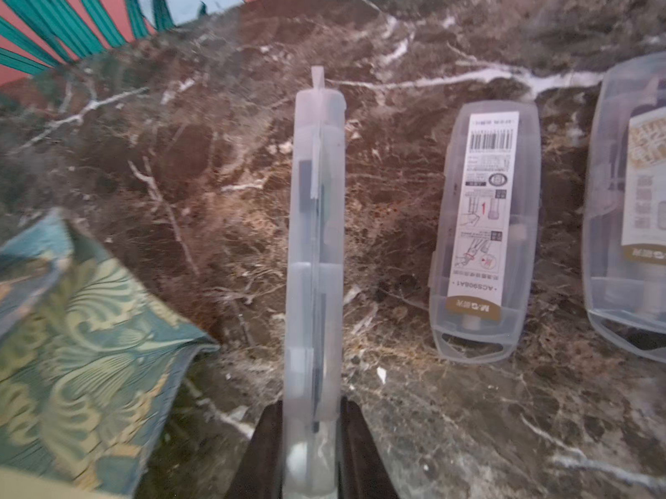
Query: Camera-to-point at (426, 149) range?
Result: around 199 mm
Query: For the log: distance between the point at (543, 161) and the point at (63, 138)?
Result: around 514 mm
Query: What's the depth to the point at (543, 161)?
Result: around 178 mm
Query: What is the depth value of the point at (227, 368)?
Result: around 197 mm
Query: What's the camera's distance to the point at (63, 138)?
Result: around 340 mm
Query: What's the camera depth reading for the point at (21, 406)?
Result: around 116 mm
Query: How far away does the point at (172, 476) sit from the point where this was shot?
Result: around 188 mm
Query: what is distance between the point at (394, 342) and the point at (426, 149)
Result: around 121 mm
